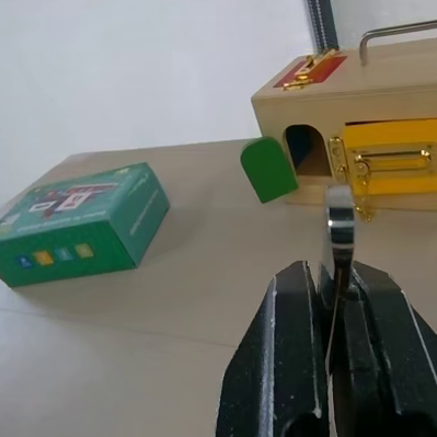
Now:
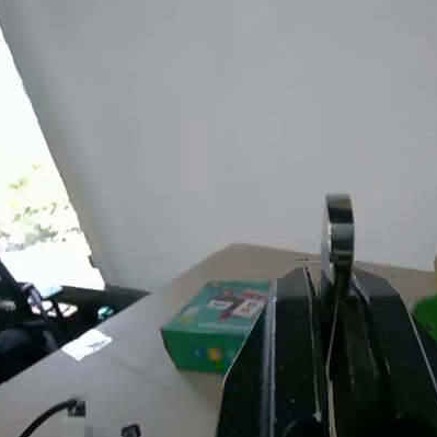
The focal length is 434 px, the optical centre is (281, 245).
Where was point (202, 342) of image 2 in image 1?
[25, 248]
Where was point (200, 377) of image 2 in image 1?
[37, 288]
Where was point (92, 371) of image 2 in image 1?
out of view
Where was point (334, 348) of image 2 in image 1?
on the gripper
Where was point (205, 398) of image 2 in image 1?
[43, 306]
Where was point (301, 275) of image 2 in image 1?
on the gripper
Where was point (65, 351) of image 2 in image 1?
out of view
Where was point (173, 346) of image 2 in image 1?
out of view
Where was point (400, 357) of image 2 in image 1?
on the gripper
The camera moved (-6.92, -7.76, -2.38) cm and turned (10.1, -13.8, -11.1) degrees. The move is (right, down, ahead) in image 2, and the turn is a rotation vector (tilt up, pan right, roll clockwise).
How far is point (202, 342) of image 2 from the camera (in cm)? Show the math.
Same point in image 1: (25, 248)
Lens distortion: small
Corrected for the turn = (25, 248) rotated by (-10.1, 13.8, 11.1) degrees = (146, 285)
Disparity in y = 285 - 342 = -57 px
Pixels from centre = 285 - 245 = 40 px
Depth = (focal length * move down - pixels from centre * move ahead) / disparity = (434 * (-7.76) - 40 * (-2.38)) / (-57) = (-3367.84 - (-95.2)) / (-57) = -3272.64 / (-57) = 57.4 cm
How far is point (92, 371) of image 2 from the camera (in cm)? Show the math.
Same point in image 1: out of view, so can't triangulate
Estimated depth ≈ 65.5 cm
